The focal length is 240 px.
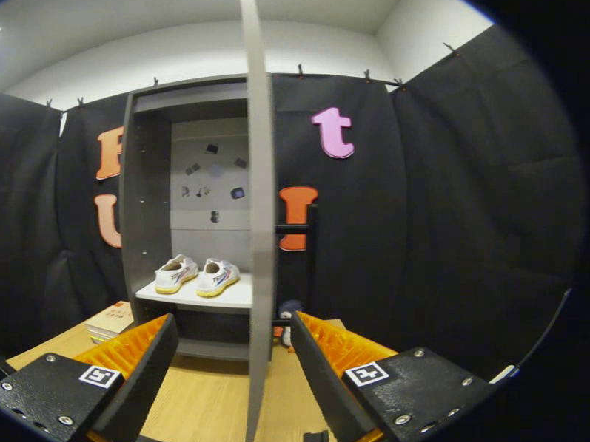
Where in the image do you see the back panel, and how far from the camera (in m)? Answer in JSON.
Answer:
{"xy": [210, 177], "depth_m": 0.777}

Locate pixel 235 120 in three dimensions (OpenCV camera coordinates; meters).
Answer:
(-0.194, -0.414, 0.776)

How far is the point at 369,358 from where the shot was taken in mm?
92

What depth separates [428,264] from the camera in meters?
0.94

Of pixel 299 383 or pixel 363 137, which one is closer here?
pixel 299 383

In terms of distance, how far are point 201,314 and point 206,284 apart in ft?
0.89

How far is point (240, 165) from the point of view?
0.79 m

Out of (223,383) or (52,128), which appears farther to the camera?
(52,128)

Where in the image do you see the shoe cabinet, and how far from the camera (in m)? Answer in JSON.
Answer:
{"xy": [145, 186], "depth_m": 0.577}

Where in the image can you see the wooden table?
(202, 403)

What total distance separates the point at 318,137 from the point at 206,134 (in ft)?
1.53

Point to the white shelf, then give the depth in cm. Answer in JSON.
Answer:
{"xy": [202, 298], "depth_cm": 53.2}

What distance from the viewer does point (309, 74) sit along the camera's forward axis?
3.213 ft

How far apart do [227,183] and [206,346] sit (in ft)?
1.95

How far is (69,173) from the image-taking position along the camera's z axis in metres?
0.82

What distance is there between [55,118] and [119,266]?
1.12 meters

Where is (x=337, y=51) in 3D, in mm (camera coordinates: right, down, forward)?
(337, -1099, 1059)

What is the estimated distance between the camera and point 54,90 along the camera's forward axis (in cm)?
78.5

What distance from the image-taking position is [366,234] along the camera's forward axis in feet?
3.27

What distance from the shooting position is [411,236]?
1.00m
